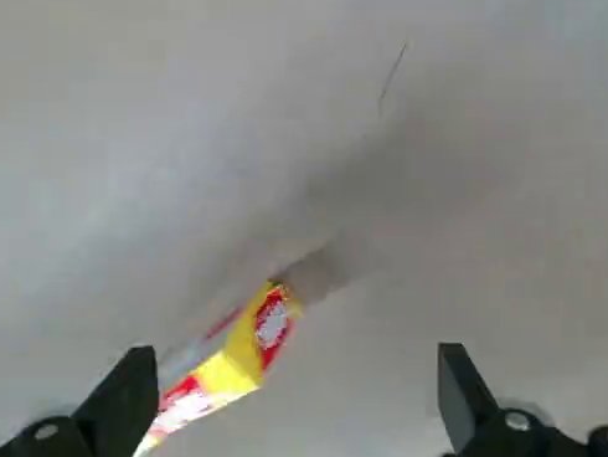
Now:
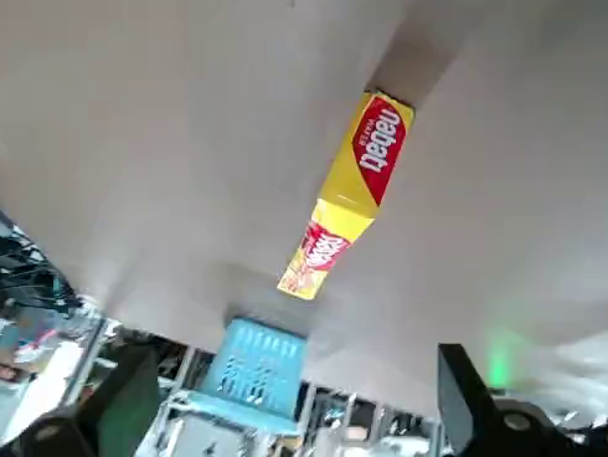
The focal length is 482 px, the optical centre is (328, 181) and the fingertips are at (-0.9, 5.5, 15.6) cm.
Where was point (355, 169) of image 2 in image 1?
[248, 338]
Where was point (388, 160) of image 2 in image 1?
[275, 343]
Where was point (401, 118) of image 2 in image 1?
[289, 314]
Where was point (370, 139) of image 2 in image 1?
[265, 320]
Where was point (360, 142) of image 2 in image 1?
[257, 319]
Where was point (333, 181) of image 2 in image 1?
[225, 343]
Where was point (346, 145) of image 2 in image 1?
[246, 317]
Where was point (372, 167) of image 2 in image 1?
[262, 343]
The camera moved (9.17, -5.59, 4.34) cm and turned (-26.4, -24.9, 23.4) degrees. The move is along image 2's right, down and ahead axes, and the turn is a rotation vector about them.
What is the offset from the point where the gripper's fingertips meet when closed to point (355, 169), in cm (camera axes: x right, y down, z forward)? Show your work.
Same point in image 1: (248, 338)
Lens distortion: small
Without the rotation = (248, 338) rotated by (26.4, 24.9, -23.4) degrees = (482, 89)
Disparity in x = 482 - 355 = 127 px
Pixels from centre = 482 - 328 = 154 px
Depth = (focal length × move right - pixels from centre × move ahead) / disparity = (482 × 9.17 - 154 × 4.34) / 127 = (4419.94 - 668.36) / 127 = 3751.58 / 127 = 29.5 cm
Right of the camera = (x - centre x) × depth / focal length = (355 - 328) × 29.5 / 482 = 1.7 cm
Down from the camera = (y - centre y) × depth / focal length = (169 - 181) × 29.5 / 482 = -0.7 cm
Offset = (right, down, depth) - fingertips = (1.7, -0.7, 29.5) - (-0.9, 5.5, 15.6) = (2.6, -6.2, 13.9) cm
Is that point where the fingertips would close? no
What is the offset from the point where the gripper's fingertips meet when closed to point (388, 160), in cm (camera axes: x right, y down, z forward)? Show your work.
Same point in image 1: (275, 343)
Lens distortion: small
Without the rotation = (275, 343) rotated by (26.4, 24.9, -23.4) degrees = (511, 83)
Disparity in x = 511 - 388 = 123 px
Pixels from centre = 511 - 328 = 183 px
Depth = (focal length × move right - pixels from centre × move ahead) / disparity = (482 × 9.17 - 183 × 4.34) / 123 = (4419.94 - 794.22) / 123 = 3625.72 / 123 = 29.5 cm
Right of the camera = (x - centre x) × depth / focal length = (388 - 328) × 29.5 / 482 = 3.7 cm
Down from the camera = (y - centre y) × depth / focal length = (160 - 181) × 29.5 / 482 = -1.3 cm
Offset = (right, down, depth) - fingertips = (3.7, -1.3, 29.5) - (-0.9, 5.5, 15.6) = (4.6, -6.8, 13.9) cm
Is that point where the fingertips would close? no
